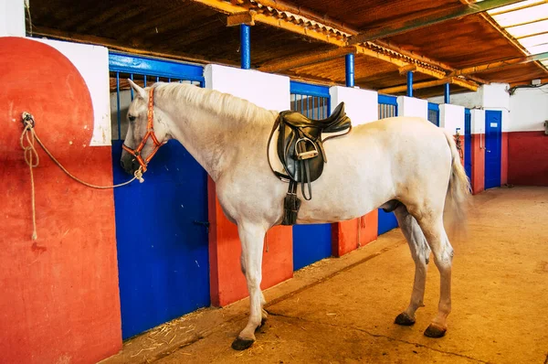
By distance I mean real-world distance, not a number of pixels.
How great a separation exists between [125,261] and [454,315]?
2504mm

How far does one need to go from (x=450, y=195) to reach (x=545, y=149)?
959cm

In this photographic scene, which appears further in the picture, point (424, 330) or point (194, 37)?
point (194, 37)

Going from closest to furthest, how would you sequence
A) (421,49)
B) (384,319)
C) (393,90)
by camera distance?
(384,319)
(421,49)
(393,90)

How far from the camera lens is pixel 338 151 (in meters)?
2.54

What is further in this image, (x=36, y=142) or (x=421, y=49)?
(x=421, y=49)

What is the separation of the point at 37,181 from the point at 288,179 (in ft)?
4.77

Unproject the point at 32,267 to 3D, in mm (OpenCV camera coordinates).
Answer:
(-1334, 471, 2055)

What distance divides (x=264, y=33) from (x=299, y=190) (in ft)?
9.78

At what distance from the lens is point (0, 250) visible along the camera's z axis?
1.94 m

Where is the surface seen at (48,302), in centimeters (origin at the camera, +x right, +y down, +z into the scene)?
(-129, 69, 212)

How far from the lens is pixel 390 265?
4.14m

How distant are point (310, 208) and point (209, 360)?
1.18m

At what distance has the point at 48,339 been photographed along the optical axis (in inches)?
83.7

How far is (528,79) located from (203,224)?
10638 millimetres

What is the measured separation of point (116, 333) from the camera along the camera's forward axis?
2.46m

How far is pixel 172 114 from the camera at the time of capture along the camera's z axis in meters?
2.50

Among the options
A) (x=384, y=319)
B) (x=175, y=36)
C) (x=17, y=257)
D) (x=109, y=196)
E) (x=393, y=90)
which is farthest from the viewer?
(x=393, y=90)

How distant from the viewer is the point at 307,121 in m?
2.53

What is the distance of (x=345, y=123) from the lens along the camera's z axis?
2623mm

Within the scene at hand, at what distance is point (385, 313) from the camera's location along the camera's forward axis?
297 centimetres

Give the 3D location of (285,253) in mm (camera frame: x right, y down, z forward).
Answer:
(115, 725, 3762)

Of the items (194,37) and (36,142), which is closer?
(36,142)
